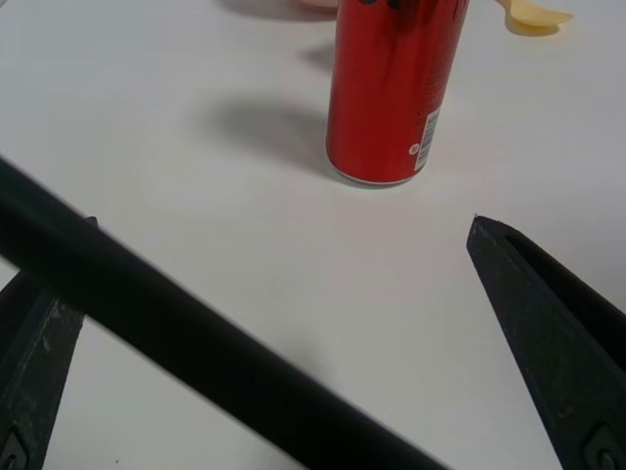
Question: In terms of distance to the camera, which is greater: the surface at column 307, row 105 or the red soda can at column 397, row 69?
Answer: the surface at column 307, row 105

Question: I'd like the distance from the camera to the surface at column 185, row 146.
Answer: about 11.9 in

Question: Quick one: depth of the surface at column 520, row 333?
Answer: about 4.3 in

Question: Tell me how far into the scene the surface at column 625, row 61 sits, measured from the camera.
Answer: about 15.3 in

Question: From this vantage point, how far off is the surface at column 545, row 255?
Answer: about 4.4 in

